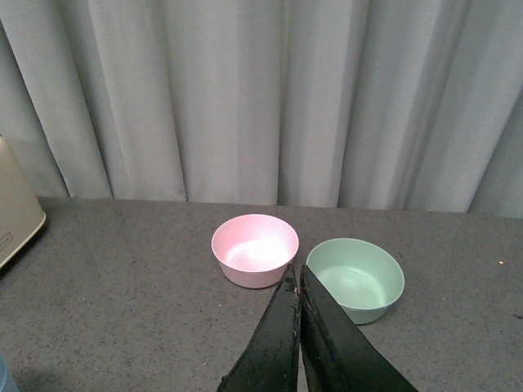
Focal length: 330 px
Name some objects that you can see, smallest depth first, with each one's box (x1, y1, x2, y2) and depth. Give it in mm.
- green bowl: [306, 238, 405, 325], 446 mm
- pink bowl: [212, 214, 299, 288], 500 mm
- gray curtain: [0, 0, 523, 217], 518 mm

